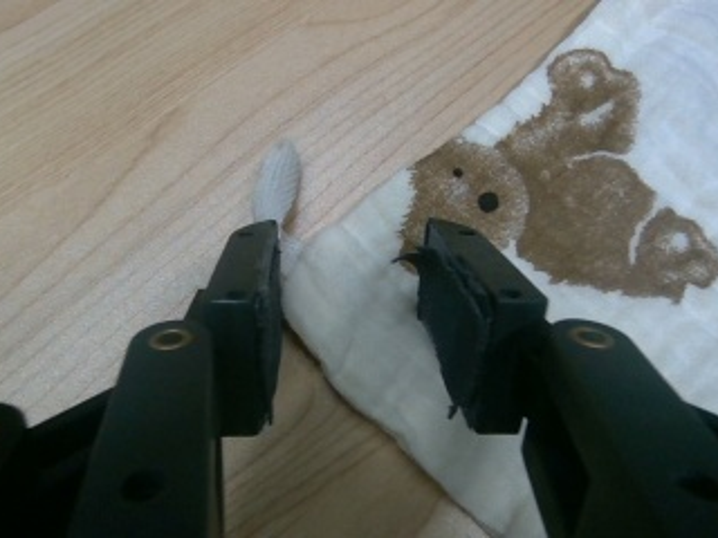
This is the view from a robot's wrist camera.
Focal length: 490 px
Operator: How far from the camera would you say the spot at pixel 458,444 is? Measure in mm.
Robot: 103 millimetres.
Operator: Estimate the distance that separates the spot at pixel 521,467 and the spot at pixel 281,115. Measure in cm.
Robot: 10.0 centimetres.
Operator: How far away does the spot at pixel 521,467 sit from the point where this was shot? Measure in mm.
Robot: 103 millimetres.
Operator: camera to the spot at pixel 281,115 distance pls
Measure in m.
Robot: 0.127 metres.
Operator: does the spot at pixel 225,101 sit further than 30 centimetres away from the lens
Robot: No.
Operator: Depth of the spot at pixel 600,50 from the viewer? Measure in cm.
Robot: 14.0 centimetres.
